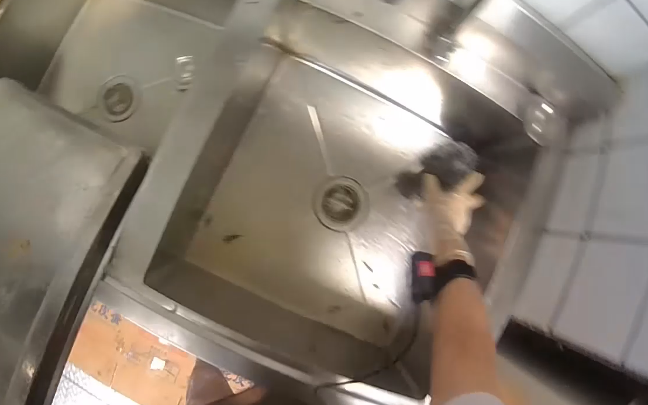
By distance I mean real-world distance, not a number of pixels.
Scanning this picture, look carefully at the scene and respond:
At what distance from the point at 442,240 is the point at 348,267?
279 millimetres

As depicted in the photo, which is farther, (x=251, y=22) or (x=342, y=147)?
(x=342, y=147)

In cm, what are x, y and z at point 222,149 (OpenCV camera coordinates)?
(-20.2, -10.7, 69.5)

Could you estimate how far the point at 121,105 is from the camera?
0.702 m

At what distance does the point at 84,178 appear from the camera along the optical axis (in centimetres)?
45.7

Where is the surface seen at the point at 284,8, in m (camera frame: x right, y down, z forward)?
(-0.055, -0.306, 0.507)

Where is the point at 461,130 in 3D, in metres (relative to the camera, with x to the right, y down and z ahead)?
(0.307, -0.154, 0.743)

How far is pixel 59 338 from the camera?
1.152ft

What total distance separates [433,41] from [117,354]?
1447 mm

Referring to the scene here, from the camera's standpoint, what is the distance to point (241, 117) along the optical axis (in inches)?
27.47

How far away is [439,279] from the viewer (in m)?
0.450

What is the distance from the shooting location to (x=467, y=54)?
0.502 meters

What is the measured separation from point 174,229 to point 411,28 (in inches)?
22.91

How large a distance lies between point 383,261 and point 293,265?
19.1 centimetres

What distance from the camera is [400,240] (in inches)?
30.30

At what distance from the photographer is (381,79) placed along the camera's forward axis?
71.8 cm

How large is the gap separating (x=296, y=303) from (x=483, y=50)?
1.974 ft

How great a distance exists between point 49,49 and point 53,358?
75.6cm

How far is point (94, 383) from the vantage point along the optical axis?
1.121 meters
